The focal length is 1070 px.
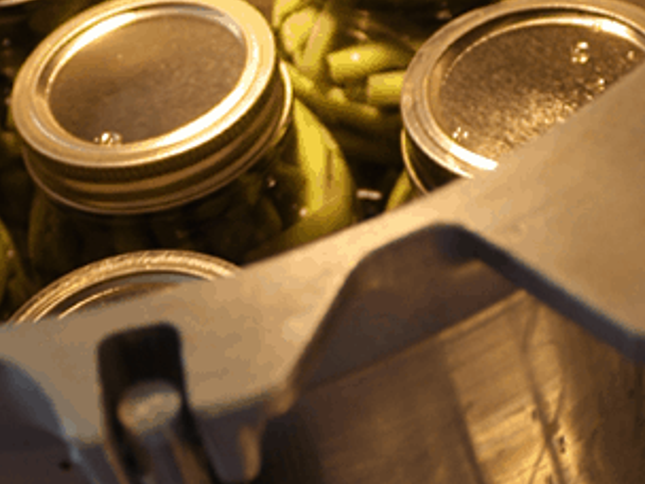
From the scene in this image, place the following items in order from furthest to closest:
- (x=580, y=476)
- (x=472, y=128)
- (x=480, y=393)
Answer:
(x=472, y=128), (x=580, y=476), (x=480, y=393)

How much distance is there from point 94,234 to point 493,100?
0.46 feet

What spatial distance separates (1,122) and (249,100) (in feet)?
0.46

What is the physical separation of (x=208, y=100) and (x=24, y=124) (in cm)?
6

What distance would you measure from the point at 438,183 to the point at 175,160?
8 centimetres

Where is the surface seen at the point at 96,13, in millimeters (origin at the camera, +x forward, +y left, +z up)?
(408, 88, 88)

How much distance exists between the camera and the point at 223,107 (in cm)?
35

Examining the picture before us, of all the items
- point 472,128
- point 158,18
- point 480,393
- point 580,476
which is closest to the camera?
point 480,393

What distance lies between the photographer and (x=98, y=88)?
38 centimetres

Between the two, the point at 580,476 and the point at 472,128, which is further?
the point at 472,128

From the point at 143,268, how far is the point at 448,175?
97 millimetres

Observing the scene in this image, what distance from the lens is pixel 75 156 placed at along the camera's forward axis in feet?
1.13

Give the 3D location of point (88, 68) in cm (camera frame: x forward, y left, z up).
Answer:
(39, 9, 6)

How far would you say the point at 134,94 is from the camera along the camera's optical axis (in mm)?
380

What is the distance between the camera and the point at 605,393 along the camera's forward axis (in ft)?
0.74

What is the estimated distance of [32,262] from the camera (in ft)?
1.34

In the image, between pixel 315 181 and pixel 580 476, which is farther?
pixel 315 181

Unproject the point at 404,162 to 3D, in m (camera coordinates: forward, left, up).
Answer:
(0.38, -0.03, 0.03)

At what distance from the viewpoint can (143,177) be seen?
0.34 meters

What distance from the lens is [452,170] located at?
1.04 feet

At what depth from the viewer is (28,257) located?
16.9 inches

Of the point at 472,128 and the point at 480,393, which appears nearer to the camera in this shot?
the point at 480,393

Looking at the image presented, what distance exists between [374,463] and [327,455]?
1 cm
